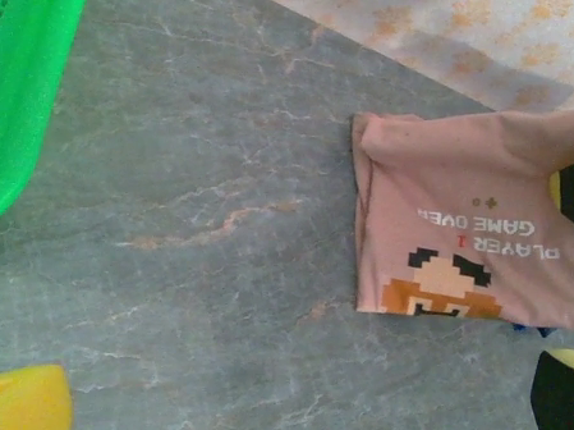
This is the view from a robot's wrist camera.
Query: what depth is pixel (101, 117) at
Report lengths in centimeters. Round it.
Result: 40 centimeters
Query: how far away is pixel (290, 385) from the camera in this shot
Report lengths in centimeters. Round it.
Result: 42 centimeters
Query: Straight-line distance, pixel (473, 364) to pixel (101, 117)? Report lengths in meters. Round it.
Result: 0.45 meters
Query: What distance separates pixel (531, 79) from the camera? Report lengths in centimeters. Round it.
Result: 72 centimeters
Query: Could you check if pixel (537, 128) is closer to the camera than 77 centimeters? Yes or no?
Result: yes
